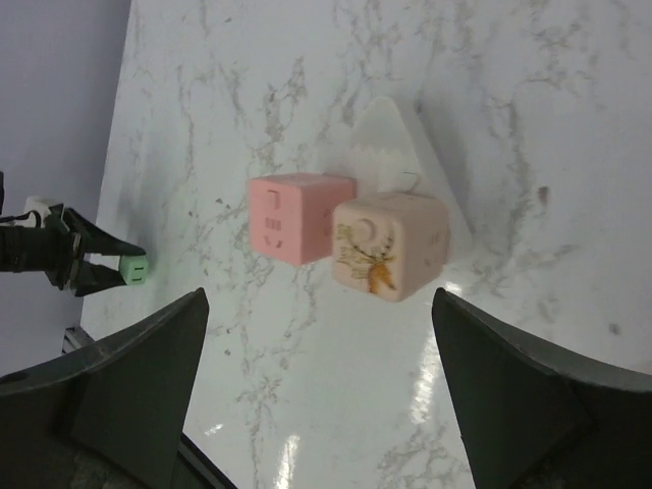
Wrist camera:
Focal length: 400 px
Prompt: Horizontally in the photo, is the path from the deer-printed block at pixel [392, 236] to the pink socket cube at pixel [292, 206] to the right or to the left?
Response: Left.

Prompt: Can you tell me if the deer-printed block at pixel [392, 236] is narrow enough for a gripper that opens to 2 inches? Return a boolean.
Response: False

